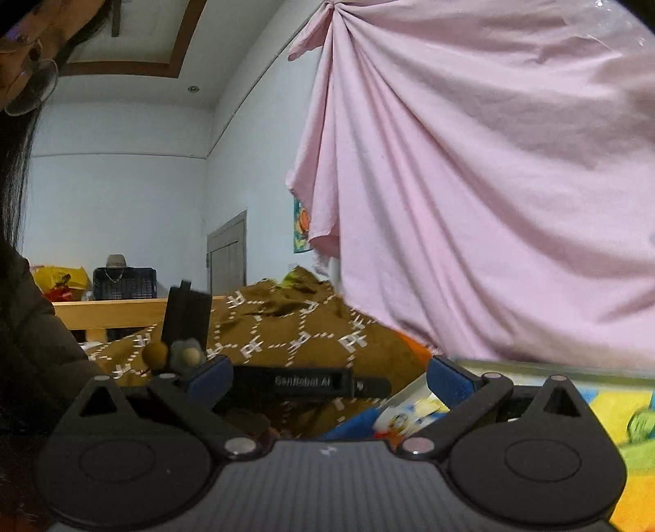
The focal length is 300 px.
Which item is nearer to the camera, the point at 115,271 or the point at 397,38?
the point at 397,38

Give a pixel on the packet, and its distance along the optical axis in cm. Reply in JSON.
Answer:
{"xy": [405, 413], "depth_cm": 29.7}

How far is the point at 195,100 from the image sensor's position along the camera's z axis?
6.779 feet

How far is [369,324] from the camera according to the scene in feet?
1.377

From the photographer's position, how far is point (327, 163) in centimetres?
64.8

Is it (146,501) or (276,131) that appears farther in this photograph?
(276,131)

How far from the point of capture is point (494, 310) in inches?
13.11

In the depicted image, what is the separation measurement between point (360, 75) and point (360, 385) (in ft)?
2.121

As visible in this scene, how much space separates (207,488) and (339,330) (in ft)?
1.126

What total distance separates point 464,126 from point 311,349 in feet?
1.293

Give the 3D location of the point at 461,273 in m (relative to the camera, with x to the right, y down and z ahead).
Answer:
(0.181, -0.015, 0.393)

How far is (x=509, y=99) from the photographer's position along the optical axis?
1.013 feet

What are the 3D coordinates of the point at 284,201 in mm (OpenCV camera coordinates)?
(-157, -281, 1005)

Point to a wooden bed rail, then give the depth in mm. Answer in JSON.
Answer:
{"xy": [123, 311], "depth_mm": 512}

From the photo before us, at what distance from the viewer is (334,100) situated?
64.3cm

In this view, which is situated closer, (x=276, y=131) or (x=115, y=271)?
(x=276, y=131)

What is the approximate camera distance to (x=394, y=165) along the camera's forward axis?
485 mm

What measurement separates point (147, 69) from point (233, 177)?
137.4 centimetres

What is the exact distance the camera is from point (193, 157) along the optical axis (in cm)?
217.9
